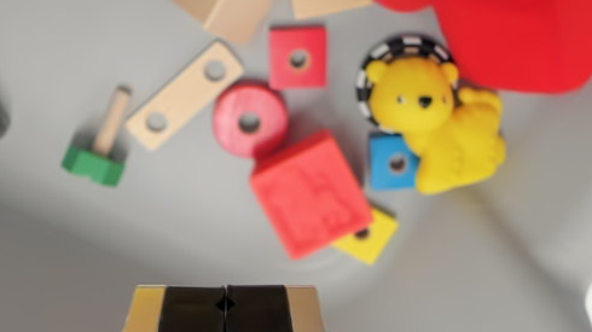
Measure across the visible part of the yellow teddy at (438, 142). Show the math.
Real size ≈ 7.7 cm
Edge pixels: (430, 60), (444, 190)
Size in the image = √((444 − 430)² + (190 − 60)²) = 131 px
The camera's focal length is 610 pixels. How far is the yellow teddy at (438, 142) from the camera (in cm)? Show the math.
Distance from the camera = focal length × real size / size in the image = 610 × 7.7 / 131 = 35.9 cm
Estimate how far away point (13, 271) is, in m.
0.354
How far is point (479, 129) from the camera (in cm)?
36.1
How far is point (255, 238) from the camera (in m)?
0.415
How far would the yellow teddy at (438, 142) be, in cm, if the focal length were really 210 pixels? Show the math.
Distance from the camera = focal length × real size / size in the image = 210 × 7.7 / 131 = 12.3 cm
